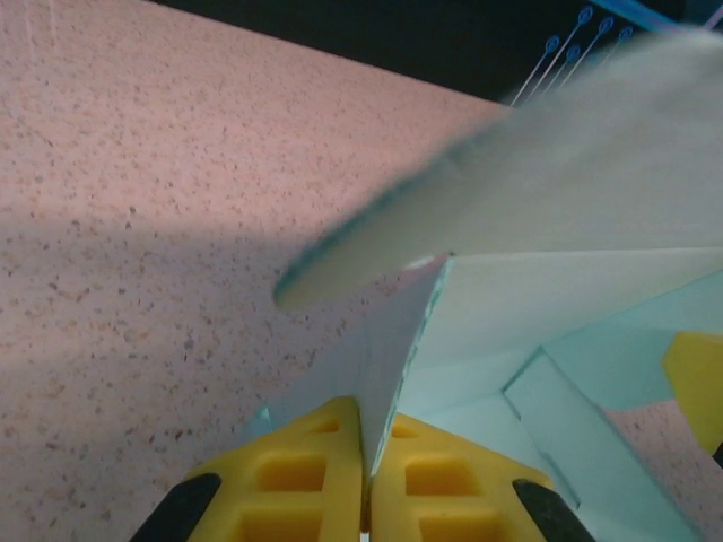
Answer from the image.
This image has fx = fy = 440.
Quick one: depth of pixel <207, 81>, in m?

Depth: 0.333 m.

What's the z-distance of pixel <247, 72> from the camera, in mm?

Somewhere near 366 mm.

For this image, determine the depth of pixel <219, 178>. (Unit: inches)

Pixel <219, 178> sits about 10.5 in away.

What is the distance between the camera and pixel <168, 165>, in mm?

Around 256 mm.

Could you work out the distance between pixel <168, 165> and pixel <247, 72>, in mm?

Just about 152 mm.

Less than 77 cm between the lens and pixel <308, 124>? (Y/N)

Y

